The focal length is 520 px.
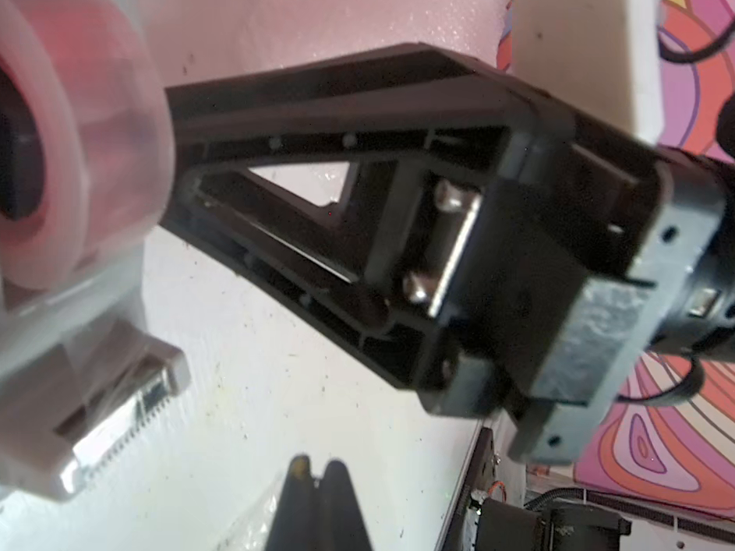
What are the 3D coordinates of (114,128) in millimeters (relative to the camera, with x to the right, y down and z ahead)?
(-40, -22, 77)

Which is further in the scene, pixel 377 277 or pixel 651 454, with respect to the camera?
pixel 651 454

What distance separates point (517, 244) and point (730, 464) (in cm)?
79.1

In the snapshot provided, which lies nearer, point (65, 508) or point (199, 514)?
point (65, 508)

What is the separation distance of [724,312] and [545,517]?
0.403 metres

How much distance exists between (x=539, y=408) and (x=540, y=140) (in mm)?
51

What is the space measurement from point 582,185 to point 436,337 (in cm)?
4.2

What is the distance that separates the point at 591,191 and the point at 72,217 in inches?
3.75

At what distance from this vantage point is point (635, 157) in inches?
4.17

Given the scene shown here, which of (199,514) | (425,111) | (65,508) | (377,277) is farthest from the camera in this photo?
(199,514)

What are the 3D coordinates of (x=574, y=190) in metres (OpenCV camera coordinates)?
(0.041, -0.017, 0.110)

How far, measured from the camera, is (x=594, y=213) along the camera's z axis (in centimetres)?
10.8

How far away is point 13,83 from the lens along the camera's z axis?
0.069 meters

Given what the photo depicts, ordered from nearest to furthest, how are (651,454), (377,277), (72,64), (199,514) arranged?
(72,64) → (377,277) → (199,514) → (651,454)

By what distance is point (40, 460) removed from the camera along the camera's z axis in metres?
0.096

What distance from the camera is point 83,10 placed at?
73mm

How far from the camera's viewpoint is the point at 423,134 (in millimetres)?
104

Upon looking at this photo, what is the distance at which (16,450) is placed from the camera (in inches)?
3.80

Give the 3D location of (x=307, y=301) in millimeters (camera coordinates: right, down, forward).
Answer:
(-14, 5, 120)

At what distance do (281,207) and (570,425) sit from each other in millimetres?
75

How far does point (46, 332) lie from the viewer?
101 millimetres

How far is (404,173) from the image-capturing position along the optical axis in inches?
4.47

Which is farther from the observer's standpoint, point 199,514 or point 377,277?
point 199,514
